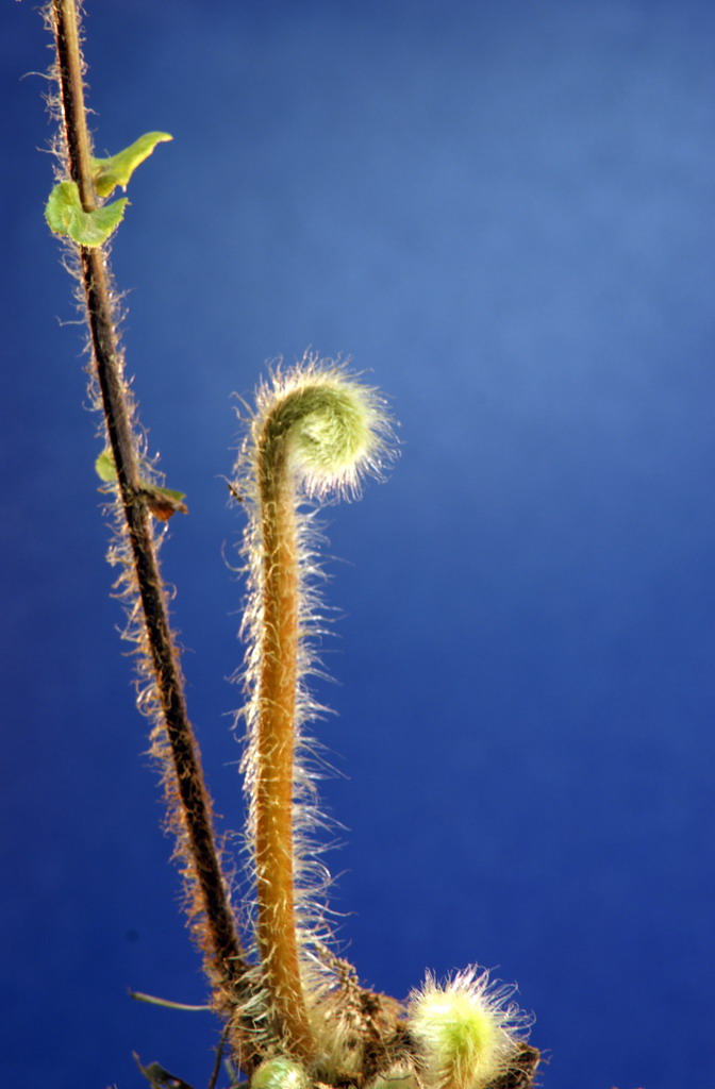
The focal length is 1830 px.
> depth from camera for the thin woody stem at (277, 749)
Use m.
0.133 m
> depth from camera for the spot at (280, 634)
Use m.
0.132 m
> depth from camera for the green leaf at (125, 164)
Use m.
0.130 m
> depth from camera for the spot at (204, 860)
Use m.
0.135 m
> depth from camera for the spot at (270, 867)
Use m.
0.134 m
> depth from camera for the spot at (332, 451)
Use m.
0.133 m
